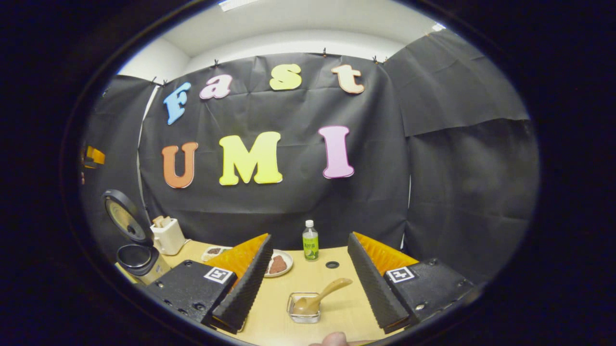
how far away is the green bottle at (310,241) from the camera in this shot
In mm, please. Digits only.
543
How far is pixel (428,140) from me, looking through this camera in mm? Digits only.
648
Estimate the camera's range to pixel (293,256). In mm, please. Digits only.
600
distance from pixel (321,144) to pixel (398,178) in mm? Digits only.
502
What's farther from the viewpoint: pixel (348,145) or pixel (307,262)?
pixel (348,145)
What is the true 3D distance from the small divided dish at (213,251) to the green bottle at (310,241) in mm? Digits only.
505
